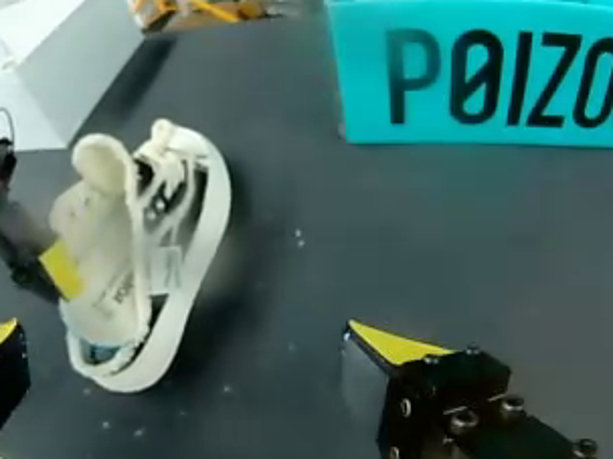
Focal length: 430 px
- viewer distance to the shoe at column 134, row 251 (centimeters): 28.3
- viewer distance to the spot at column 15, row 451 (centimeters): 26.8
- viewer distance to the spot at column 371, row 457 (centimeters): 26.0
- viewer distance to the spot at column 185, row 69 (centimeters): 57.5
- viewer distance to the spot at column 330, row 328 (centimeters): 32.0
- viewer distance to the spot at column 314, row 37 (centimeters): 56.9
